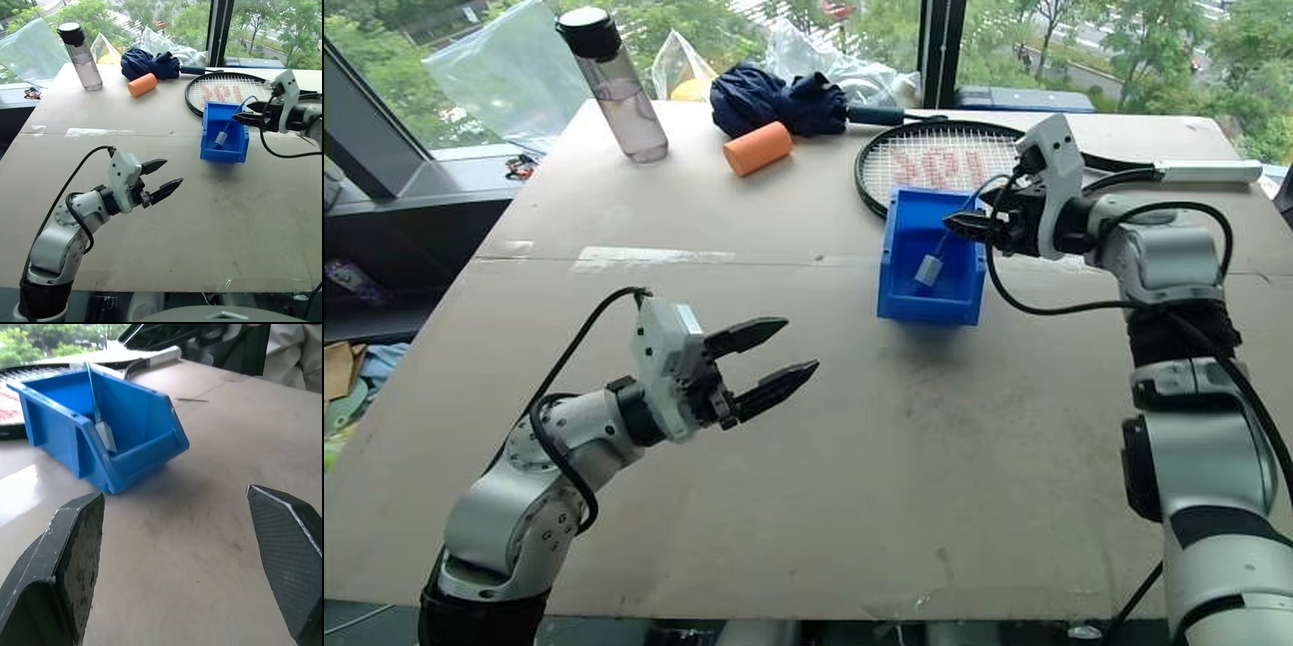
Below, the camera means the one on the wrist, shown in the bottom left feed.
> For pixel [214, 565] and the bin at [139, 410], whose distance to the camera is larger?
the bin at [139, 410]
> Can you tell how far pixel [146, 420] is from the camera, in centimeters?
28.8 centimeters
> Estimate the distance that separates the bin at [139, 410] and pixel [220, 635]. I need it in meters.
0.225 meters
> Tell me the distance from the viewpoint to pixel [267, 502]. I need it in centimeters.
8.8 centimeters
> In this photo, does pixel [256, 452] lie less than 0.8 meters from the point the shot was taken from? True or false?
true
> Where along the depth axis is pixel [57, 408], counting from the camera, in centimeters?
23.4 centimeters
